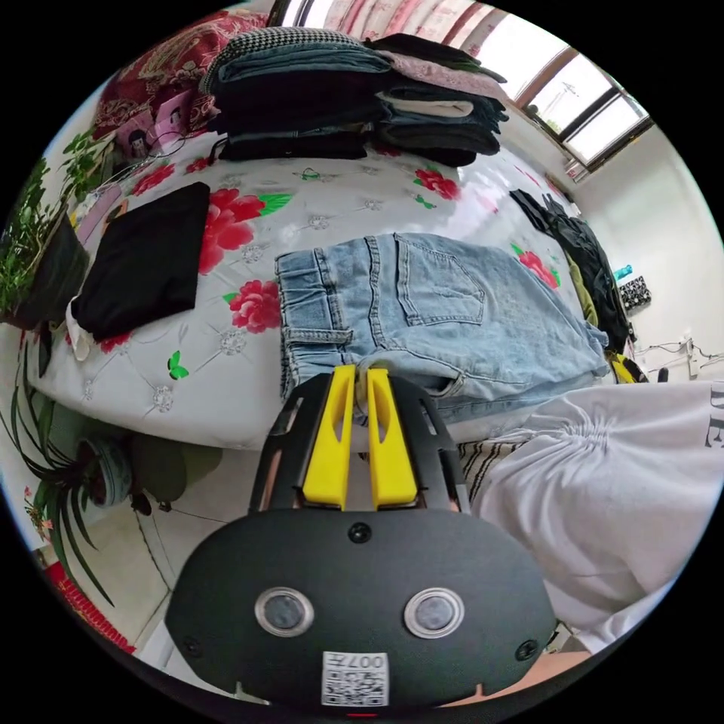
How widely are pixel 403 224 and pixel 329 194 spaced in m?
0.138

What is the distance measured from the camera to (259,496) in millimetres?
58

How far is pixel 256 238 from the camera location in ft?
0.803

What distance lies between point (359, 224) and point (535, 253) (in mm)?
523

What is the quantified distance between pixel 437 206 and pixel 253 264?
0.375 m

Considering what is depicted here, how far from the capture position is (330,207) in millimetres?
283

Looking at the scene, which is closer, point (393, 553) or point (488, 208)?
point (393, 553)

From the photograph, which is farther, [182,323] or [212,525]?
[212,525]

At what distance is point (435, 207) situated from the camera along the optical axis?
1.141ft

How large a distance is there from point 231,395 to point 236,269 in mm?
164

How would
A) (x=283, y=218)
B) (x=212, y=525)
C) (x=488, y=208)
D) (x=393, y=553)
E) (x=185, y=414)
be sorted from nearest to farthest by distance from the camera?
(x=393, y=553) < (x=185, y=414) < (x=283, y=218) < (x=488, y=208) < (x=212, y=525)

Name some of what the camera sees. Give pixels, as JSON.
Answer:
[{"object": "light blue jeans", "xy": [445, 317]}, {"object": "white sleeve", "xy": [603, 483]}]

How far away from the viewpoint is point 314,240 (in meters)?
0.265

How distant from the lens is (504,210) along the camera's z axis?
0.440m

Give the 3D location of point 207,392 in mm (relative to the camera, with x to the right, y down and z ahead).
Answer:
(-180, 27, 199)

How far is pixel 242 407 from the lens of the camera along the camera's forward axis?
0.681 ft

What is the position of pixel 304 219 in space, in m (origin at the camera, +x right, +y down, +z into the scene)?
(-0.094, -0.226, 0.268)

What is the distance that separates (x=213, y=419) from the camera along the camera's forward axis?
19.9 cm
